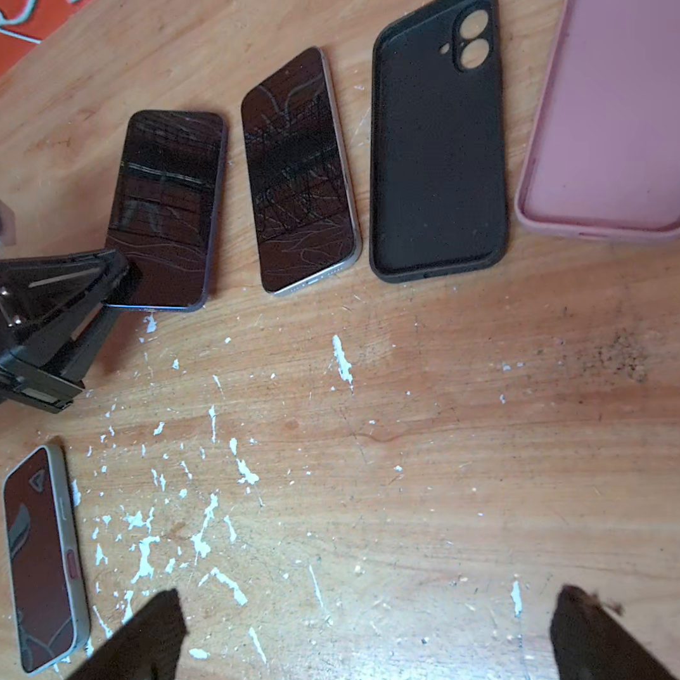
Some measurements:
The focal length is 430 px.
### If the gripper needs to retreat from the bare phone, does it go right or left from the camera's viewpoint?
Right

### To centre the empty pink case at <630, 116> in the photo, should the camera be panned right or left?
Right

